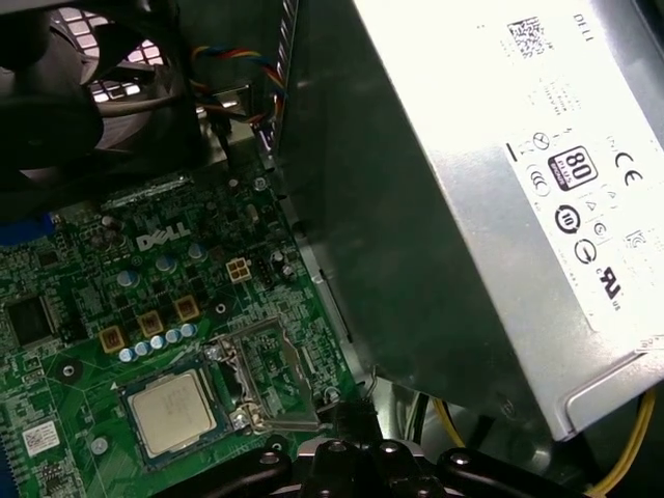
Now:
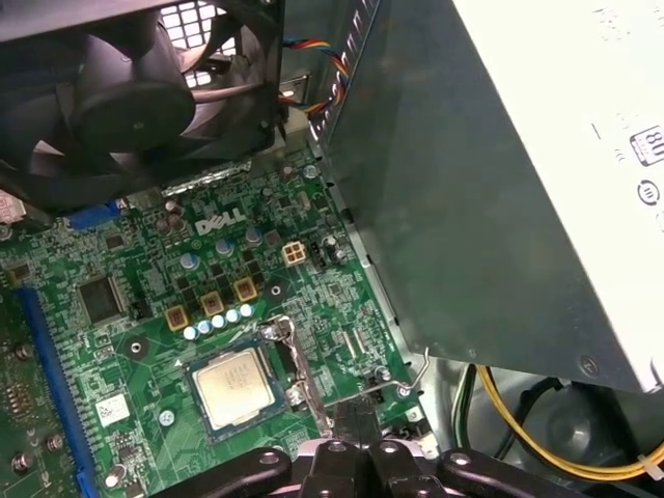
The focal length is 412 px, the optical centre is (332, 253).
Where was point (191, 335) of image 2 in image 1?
[127, 357]
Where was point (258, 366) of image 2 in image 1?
[199, 389]
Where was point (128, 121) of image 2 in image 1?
[21, 137]
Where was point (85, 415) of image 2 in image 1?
[10, 444]
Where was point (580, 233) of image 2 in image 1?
[490, 265]
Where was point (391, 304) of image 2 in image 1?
[344, 322]
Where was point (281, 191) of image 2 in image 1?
[228, 204]
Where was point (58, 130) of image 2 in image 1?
out of view
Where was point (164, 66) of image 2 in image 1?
[57, 78]
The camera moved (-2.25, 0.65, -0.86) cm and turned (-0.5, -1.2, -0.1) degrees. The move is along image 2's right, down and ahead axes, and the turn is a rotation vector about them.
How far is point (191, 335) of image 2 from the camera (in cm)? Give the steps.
Same point in image 1: (127, 357)
Lens distortion: small
With the camera's turn undone = (127, 357) rotated by (0.5, 1.2, 0.1) degrees = (138, 352)
Shift in x = 138 − 191 = -53 px
Pixels from centre = 138 − 332 = -194 px
Depth = (focal length × move right − pixels from centre × move ahead) ÷ shift = (412 × (-2.25) − (-194) × (-0.86)) ÷ (-53) = (-927 − 166.84) ÷ (-53) = -1093.84 ÷ (-53) = 20.6 cm
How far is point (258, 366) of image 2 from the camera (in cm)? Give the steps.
Same point in image 1: (199, 389)
Lens distortion: small
With the camera's turn undone = (199, 389) rotated by (0.5, 1.2, 0.1) degrees = (209, 384)
Shift in x = 209 − 258 = -49 px
Pixels from centre = 209 − 332 = -123 px
Depth = (focal length × move right − pixels from centre × move ahead) ÷ shift = (412 × (-2.25) − (-123) × (-0.86)) ÷ (-49) = (-927 − 105.78) ÷ (-49) = -1032.78 ÷ (-49) = 21.1 cm
